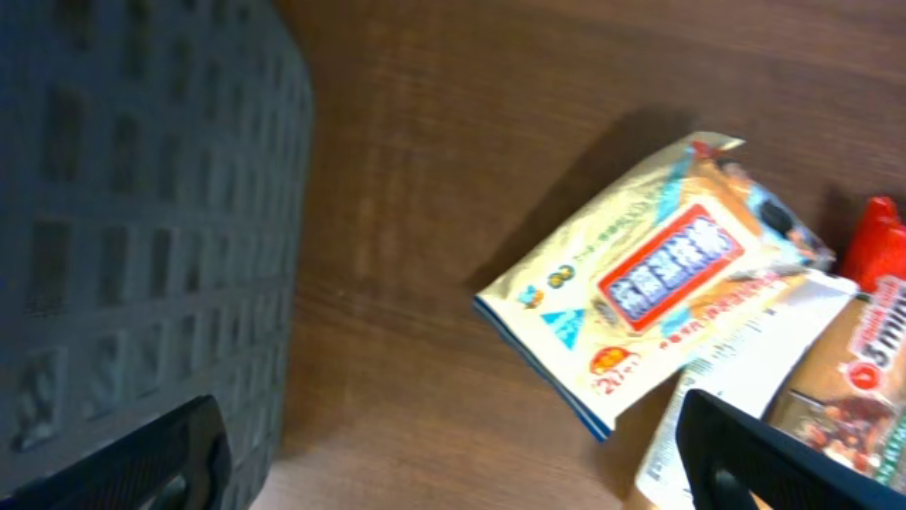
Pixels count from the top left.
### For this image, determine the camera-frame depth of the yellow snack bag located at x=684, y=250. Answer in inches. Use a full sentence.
From the viewpoint of this photo, the yellow snack bag located at x=684, y=250 is 12 in away.

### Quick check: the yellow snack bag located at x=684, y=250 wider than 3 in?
Yes

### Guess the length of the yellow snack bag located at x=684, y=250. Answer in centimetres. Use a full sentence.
Measured along its longest side, the yellow snack bag located at x=684, y=250 is about 18 cm.

